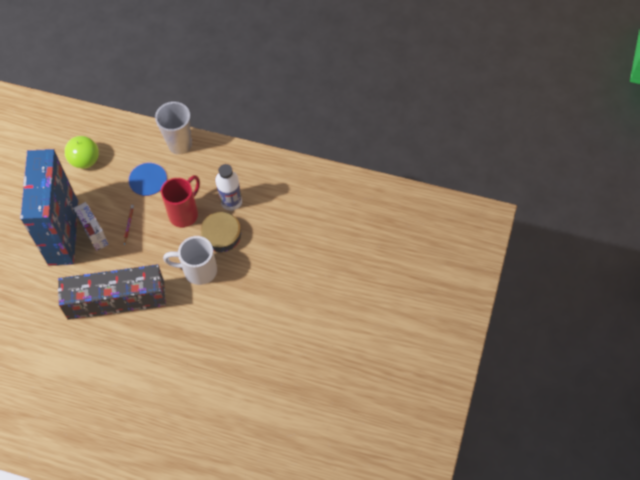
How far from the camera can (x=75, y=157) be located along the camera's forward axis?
222.9cm

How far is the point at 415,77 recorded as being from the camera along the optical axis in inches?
123.31

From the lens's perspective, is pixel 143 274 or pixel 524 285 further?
pixel 524 285

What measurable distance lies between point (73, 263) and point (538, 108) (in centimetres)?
156.2

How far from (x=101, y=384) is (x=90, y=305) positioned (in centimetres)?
16.2

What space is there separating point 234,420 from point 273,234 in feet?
1.384

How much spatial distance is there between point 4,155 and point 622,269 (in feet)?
5.462

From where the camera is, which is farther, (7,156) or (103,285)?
(7,156)

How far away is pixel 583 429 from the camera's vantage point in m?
2.605

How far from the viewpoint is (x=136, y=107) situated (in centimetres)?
310.2

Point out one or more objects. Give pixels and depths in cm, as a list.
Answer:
- mug (195, 260): 216.4 cm
- cup (175, 126): 228.6 cm

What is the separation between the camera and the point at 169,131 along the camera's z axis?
2191 millimetres

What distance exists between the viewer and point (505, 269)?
2821mm

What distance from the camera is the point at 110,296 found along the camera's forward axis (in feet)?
6.724

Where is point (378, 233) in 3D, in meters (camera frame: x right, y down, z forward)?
(0.127, -0.014, 2.190)

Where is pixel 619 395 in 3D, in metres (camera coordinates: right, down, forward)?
(0.784, 0.407, 2.645)

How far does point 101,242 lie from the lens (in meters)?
2.167

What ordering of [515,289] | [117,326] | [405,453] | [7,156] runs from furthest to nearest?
[515,289] > [7,156] > [117,326] > [405,453]
